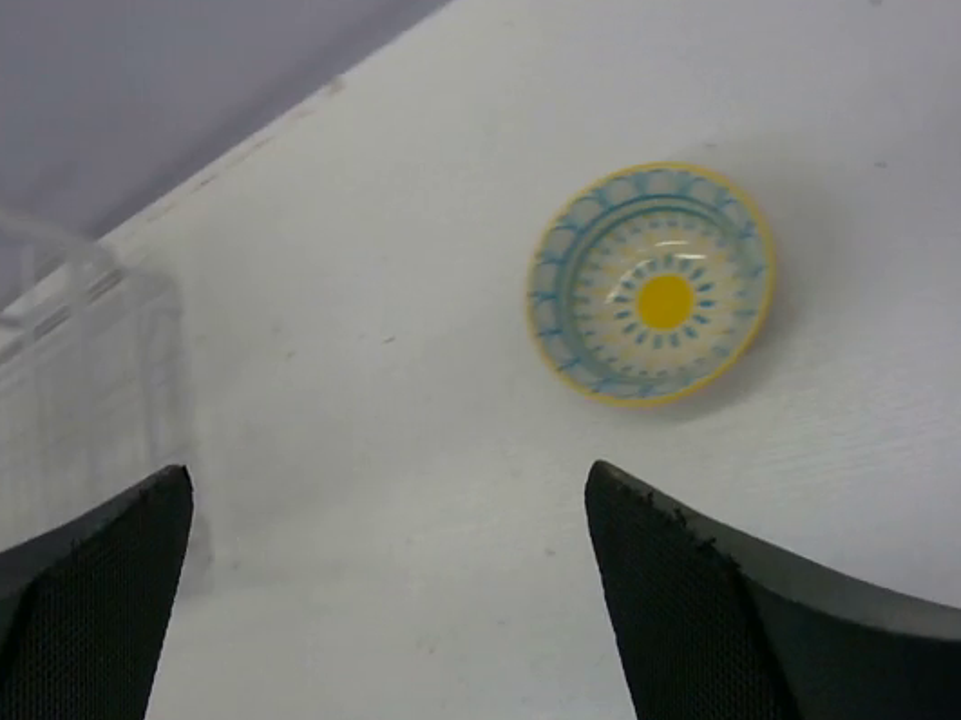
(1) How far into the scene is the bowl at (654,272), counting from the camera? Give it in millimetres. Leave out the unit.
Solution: 390
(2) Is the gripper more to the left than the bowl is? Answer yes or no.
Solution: Yes.
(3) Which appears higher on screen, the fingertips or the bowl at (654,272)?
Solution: The bowl at (654,272).
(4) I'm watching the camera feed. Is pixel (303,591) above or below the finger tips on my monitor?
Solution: Below.
